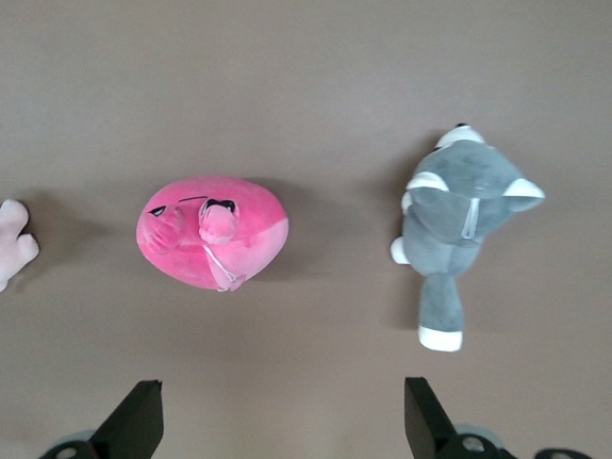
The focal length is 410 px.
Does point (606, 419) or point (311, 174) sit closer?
point (311, 174)

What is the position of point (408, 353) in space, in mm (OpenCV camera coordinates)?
(158, 191, 631)

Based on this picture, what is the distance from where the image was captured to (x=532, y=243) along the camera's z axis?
22.88 inches

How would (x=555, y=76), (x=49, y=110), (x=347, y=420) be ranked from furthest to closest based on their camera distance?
(x=347, y=420), (x=49, y=110), (x=555, y=76)

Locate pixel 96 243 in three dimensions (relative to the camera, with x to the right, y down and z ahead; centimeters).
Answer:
(-32.1, 2.1, 63.2)

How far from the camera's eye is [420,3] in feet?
1.74

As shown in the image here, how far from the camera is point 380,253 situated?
0.60 metres

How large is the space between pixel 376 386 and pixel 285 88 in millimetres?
468

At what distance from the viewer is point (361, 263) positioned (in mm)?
607

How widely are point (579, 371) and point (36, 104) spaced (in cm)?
89.7

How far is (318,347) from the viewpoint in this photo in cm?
64.0

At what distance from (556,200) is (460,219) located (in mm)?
225

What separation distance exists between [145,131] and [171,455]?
54.0cm

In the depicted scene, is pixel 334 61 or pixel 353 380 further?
pixel 353 380

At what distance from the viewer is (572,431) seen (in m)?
0.64

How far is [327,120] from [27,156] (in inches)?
17.58

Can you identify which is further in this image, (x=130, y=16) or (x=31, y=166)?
(x=31, y=166)

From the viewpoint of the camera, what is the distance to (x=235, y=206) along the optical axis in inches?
17.46

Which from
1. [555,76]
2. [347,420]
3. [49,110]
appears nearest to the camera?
[555,76]

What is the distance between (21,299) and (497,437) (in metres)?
0.80

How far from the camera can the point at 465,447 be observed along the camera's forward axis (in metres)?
0.10

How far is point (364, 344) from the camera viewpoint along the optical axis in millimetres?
633

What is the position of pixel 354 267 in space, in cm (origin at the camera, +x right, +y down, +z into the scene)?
(7.3, 5.7, 60.9)
